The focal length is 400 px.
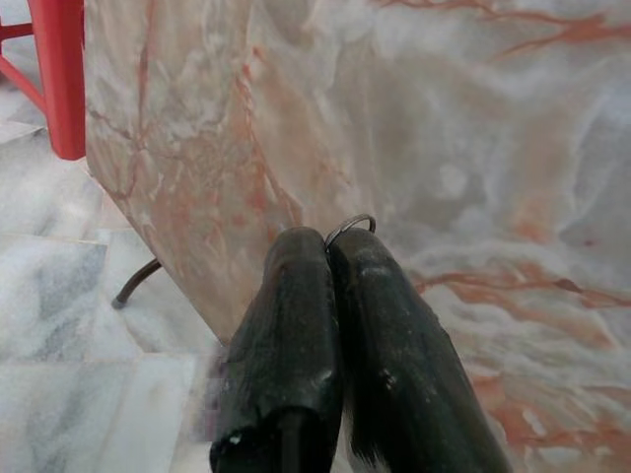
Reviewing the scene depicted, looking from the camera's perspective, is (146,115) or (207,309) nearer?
(146,115)

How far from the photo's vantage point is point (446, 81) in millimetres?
255

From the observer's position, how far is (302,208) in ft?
1.30

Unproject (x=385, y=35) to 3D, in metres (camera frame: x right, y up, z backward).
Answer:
(0.048, 0.131, -0.268)

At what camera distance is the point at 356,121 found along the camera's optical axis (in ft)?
1.02

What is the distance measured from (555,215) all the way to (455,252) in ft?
0.25

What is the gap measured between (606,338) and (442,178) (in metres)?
0.15

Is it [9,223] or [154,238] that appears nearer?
[154,238]

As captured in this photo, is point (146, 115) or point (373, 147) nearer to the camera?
point (373, 147)

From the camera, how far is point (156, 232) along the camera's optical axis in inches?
25.34

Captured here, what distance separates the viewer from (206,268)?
580 millimetres

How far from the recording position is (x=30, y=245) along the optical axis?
851mm

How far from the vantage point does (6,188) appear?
894 mm

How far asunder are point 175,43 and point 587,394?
0.48 metres

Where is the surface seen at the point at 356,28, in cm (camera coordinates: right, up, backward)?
(2.9, 14.2, -27.9)

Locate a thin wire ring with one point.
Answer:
(349, 224)

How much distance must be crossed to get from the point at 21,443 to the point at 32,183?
1.831 ft

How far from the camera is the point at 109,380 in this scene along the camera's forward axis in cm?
77.2
